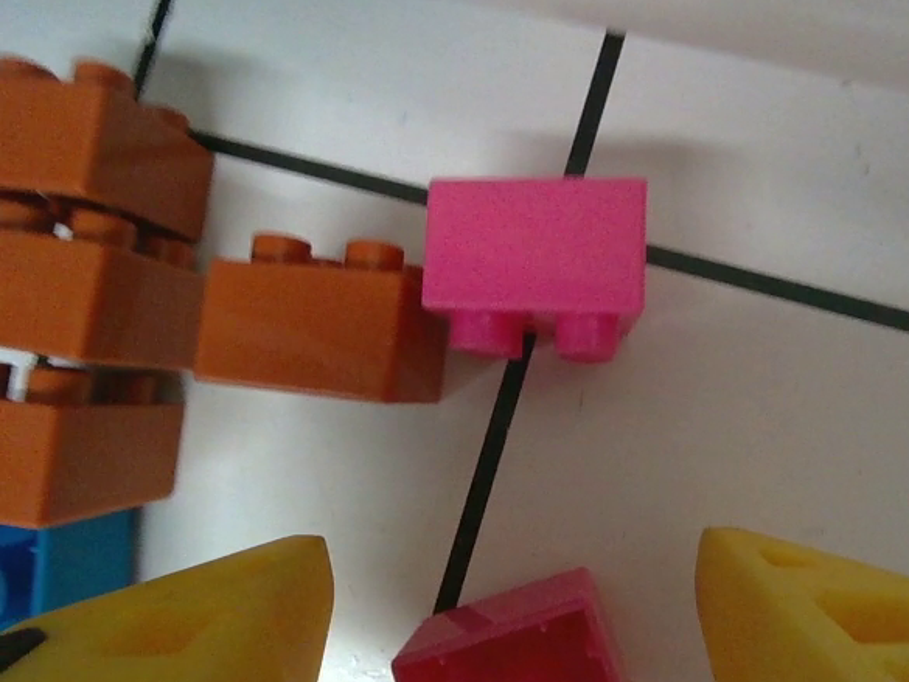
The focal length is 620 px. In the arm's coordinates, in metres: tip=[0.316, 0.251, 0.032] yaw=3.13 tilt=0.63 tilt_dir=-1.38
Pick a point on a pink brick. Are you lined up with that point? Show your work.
Pink brick: pixel (513, 659)
Where the gripper would land, going straight down: (525, 542)
Gap right in the picture: about 0.000 m
Gap up in the picture: about -0.014 m
Picture right, in the arm's axes = (cos(yaw), sin(yaw)) = (cos(3.13), sin(3.13)) = (-1.000, 0.012)
Picture up, in the arm's axes = (-sin(yaw), cos(yaw)) = (-0.012, -1.000)
Move = gap right * picture right + gap up * picture up = 0.000 * (-1.000, 0.012) + (-0.014) * (-0.012, -1.000) = (0.000, 0.014) m
Target = tip + move = (0.316, 0.251) + (0.000, 0.014) = (0.316, 0.265) m
Length of the move = sqrt(0.000^2 + 0.014^2) = 0.014 m
Lined up (within 0.02 m)? 0.014 < 0.02, so yes
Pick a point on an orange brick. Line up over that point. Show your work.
Orange brick: pixel (319, 325)
Where the gripper would land, going straight down: (525, 542)
Gap right in the picture: about -0.025 m
Gap up in the picture: about 0.036 m
Picture right, in the arm's axes = (cos(yaw), sin(yaw)) = (cos(3.13), sin(3.13)) = (-1.000, 0.012)
Picture up, in the arm's axes = (-sin(yaw), cos(yaw)) = (-0.012, -1.000)
Move = gap right * picture right + gap up * picture up = -0.025 * (-1.000, 0.012) + 0.036 * (-0.012, -1.000) = (0.025, -0.036) m
Target = tip + move = (0.316, 0.251) + (0.025, -0.036) = (0.341, 0.215) m
Length of the move = sqrt(0.025^2 + (-0.036)^2) = 0.044 m
Lined up already (within 0.02 m)? 0.044 >= 0.02, so no
